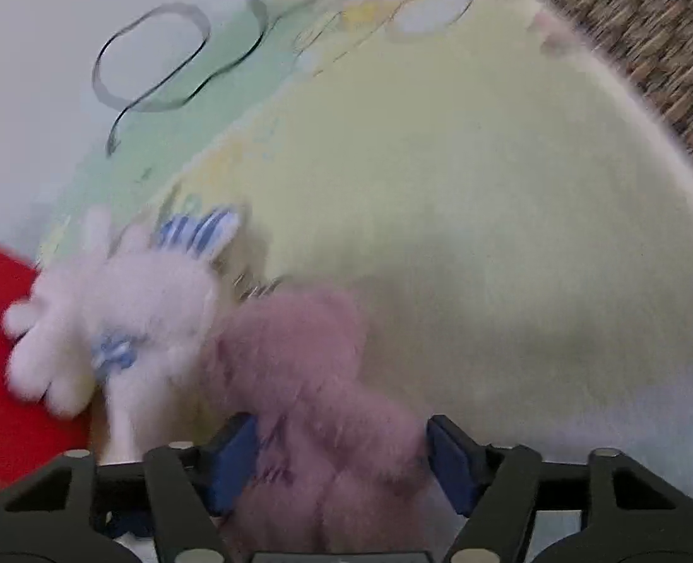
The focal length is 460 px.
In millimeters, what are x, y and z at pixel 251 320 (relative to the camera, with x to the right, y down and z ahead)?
(-30, 12, 148)

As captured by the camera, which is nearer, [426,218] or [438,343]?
[438,343]

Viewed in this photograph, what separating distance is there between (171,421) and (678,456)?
8.31 inches

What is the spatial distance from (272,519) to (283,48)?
1.265 feet

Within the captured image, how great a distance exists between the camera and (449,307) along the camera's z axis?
175mm

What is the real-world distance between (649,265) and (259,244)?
0.203m

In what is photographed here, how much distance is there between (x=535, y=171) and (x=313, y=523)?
151 millimetres

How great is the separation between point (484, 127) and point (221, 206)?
0.191 m

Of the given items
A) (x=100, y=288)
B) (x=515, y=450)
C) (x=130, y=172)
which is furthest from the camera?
(x=130, y=172)

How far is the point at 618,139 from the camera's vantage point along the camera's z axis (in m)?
0.157

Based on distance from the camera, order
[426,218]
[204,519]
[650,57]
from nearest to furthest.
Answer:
[204,519] < [426,218] < [650,57]

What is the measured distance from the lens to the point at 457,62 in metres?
0.234

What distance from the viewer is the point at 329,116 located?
28.5cm

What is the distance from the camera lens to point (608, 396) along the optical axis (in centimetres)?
12.5

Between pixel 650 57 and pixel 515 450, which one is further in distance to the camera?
pixel 650 57

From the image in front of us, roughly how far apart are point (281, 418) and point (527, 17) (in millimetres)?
237

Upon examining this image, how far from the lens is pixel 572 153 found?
0.553 feet

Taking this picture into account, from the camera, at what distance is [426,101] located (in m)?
0.235

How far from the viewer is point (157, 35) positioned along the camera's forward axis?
0.547m

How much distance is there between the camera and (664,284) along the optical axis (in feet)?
0.416

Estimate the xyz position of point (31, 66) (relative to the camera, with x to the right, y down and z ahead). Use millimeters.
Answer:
(-457, -325, 525)

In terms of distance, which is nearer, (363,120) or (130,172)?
(363,120)

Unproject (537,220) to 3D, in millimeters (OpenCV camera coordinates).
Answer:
(72, -24, 167)
